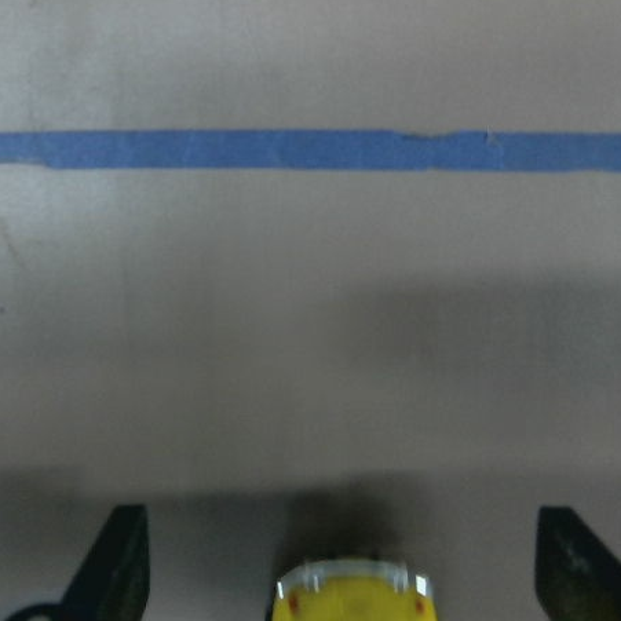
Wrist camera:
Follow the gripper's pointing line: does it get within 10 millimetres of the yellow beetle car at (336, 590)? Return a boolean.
False
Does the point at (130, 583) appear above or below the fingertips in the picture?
Below.
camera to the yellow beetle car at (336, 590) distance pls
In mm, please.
172 millimetres.
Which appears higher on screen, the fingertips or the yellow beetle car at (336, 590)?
The fingertips.
